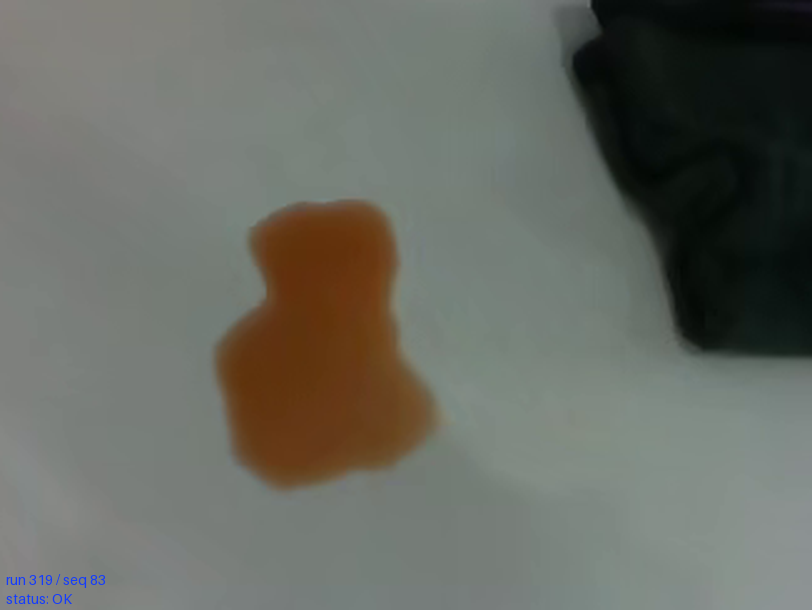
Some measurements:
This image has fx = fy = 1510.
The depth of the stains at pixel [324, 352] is 0.291 m.
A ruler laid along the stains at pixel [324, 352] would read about 0.055 m.
